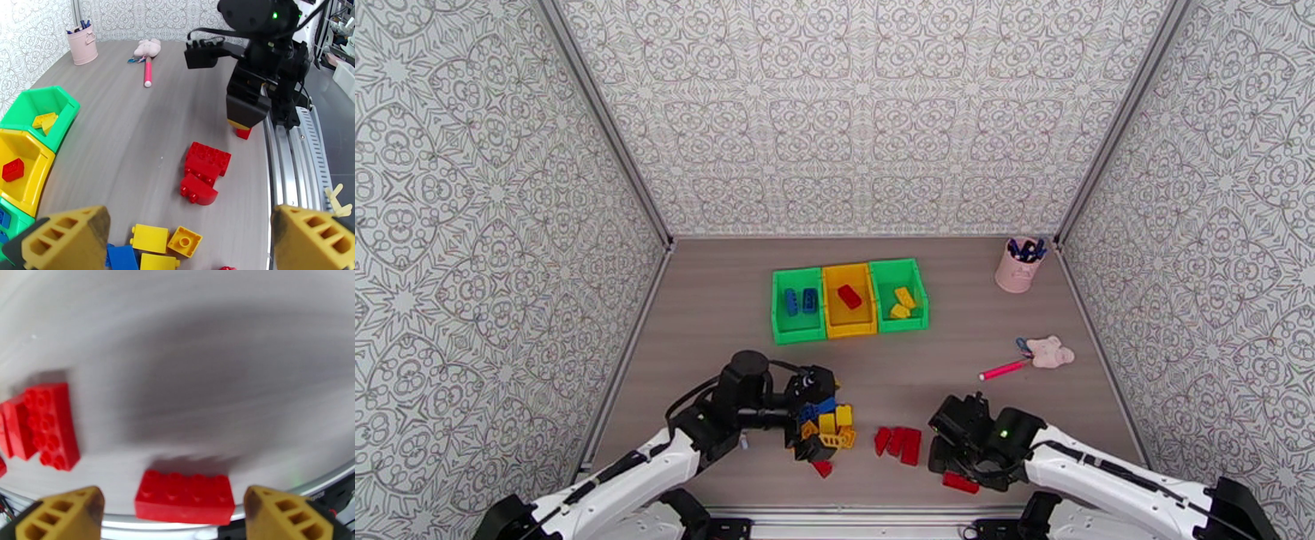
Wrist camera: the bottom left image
depth reading for the single red brick at (184, 496): 4 in
